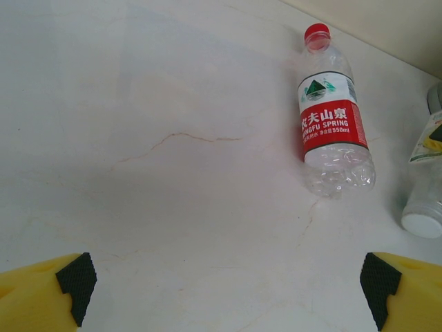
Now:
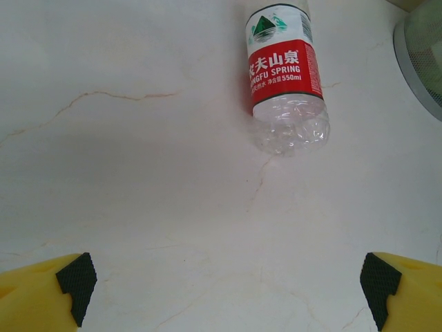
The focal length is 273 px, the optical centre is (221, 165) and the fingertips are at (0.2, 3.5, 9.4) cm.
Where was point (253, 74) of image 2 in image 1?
[305, 126]
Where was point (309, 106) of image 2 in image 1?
[356, 155]
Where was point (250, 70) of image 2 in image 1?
[302, 123]
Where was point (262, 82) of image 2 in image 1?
[314, 133]
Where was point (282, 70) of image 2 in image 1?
[333, 124]
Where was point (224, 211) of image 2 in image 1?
[279, 243]
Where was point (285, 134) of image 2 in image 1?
[332, 179]
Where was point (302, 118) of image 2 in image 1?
[350, 164]
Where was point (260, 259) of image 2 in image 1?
[311, 291]
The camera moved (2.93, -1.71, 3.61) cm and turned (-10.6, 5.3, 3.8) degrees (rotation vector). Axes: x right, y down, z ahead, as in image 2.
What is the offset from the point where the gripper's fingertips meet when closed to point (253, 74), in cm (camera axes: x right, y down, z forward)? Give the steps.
Same point in image 1: (305, 126)
Lens distortion: small
With the camera's turn undone = (305, 126) rotated by (10.6, -5.3, -3.8) degrees = (277, 69)
Shift in x = 277 − 253 = 24 px
Pixels from centre = 277 − 221 = 56 px
Depth = (focal length × move right − pixels from centre × move ahead) ÷ shift = (273 × 2.93 − 56 × 3.61) ÷ 24 = (799.89 − 202.16) ÷ 24 = 597.73 ÷ 24 = 24.9 cm
Right of the camera = (x − centre x) × depth ÷ focal length = (253 − 221) × 24.9 ÷ 273 = 2.9 cm
Down from the camera = (y − centre y) × depth ÷ focal length = (74 − 165) × 24.9 ÷ 273 = -8.3 cm
Offset = (right, down, depth) − fingertips = (2.9, -8.3, 24.9) − (0.2, 3.5, 9.4) = (2.7, -11.8, 15.5) cm
Is that point where the fingertips would close? no
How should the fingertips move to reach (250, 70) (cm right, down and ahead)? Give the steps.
Same point in image 1: (302, 123)
Lens distortion: small
With the camera's turn undone = (302, 123) rotated by (10.6, -5.3, -3.8) degrees = (274, 66)
Shift in x = 274 − 250 = 24 px
Pixels from centre = 274 − 221 = 53 px
Depth = (focal length × move right − pixels from centre × move ahead) ÷ shift = (273 × 2.93 − 53 × 3.61) ÷ 24 = (799.89 − 191.33) ÷ 24 = 608.56 ÷ 24 = 25.4 cm
Right of the camera = (x − centre x) × depth ÷ focal length = (250 − 221) × 25.4 ÷ 273 = 2.7 cm
Down from the camera = (y − centre y) × depth ÷ focal length = (70 − 165) × 25.4 ÷ 273 = -8.8 cm
Offset = (right, down, depth) − fingertips = (2.7, -8.8, 25.4) − (0.2, 3.5, 9.4) = (2.5, -12.3, 16.0) cm
Is that point where the fingertips would close? no
